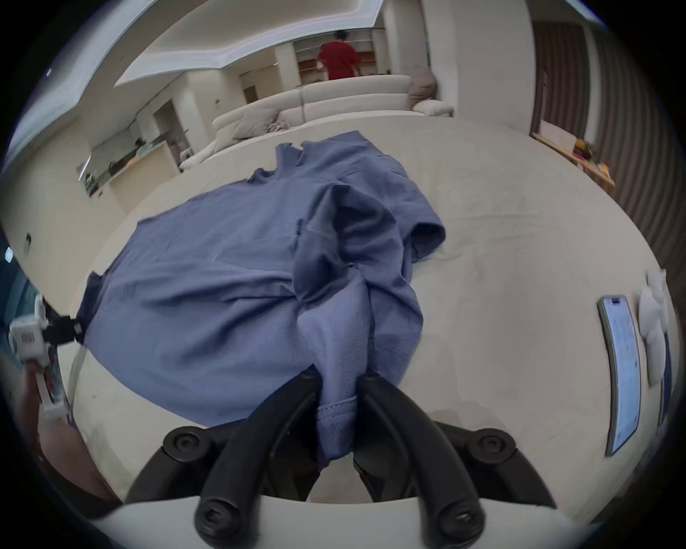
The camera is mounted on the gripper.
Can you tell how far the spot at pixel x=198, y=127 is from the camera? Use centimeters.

Around 289.6 cm

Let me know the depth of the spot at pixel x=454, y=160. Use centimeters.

Around 26.5 cm

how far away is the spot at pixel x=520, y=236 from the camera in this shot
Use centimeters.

Around 15.0 cm

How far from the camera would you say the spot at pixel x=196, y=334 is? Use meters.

Around 0.167 m

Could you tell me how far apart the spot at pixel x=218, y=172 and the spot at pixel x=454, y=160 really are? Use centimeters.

Around 56.9 cm

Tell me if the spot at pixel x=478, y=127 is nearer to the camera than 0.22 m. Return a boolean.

False

